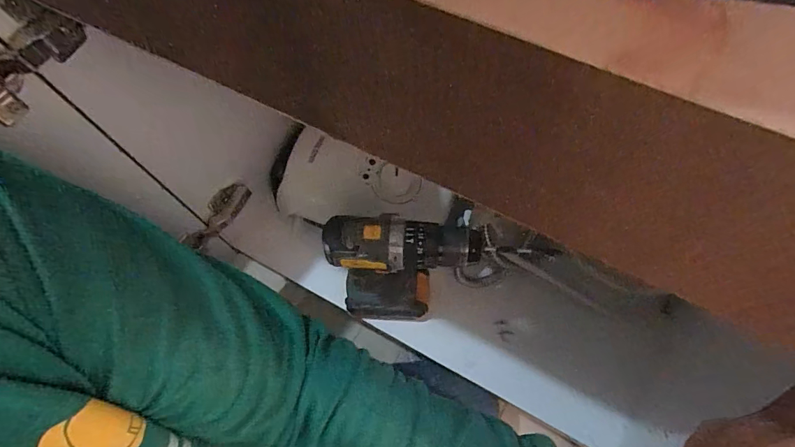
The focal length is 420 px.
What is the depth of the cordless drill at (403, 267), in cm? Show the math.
Endpoints: (323, 252), (484, 252)
Physical size ≈ 20.2 cm
Size in the image = 484 - 323 = 161 px
Distance = focal length × physical size / size in the image = 420 × 20.2 / 161 = 52.7 cm
